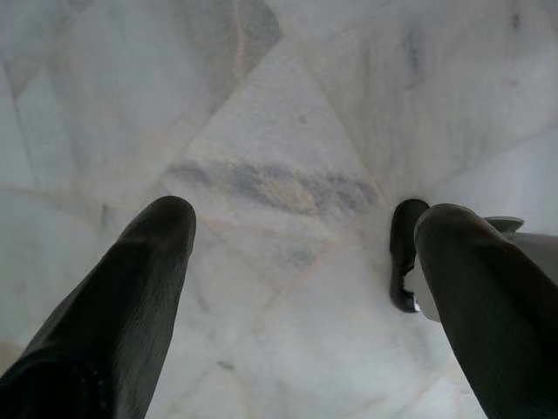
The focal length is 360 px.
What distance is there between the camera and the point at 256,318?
0.66m

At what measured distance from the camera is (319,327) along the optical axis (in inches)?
25.26

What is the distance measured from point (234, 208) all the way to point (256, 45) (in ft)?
0.96

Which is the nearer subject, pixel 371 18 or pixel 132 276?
pixel 132 276

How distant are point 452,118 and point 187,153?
18.44 inches

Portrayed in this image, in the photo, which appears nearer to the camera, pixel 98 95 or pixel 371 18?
pixel 371 18

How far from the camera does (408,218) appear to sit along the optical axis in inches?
23.32

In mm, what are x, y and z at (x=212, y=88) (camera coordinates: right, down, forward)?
(-124, -216, 642)

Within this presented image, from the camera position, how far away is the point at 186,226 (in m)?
0.10

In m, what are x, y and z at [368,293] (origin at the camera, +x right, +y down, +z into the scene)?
(0.155, 0.152, 0.626)

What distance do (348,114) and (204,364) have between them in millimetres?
534

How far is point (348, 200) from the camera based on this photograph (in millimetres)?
622

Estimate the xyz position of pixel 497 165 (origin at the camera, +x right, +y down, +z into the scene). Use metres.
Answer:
(0.365, -0.071, 0.592)

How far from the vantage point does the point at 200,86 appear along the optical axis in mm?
644

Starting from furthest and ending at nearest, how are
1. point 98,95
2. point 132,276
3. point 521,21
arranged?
point 98,95, point 521,21, point 132,276

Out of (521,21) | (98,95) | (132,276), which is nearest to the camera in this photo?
(132,276)

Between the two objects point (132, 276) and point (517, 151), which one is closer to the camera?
point (132, 276)

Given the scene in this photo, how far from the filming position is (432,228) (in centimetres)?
9.6

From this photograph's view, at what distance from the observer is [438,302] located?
0.09 m

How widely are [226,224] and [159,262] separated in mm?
583

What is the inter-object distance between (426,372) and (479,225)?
2.111 ft

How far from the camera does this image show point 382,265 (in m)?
0.62

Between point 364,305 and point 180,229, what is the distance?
0.59m
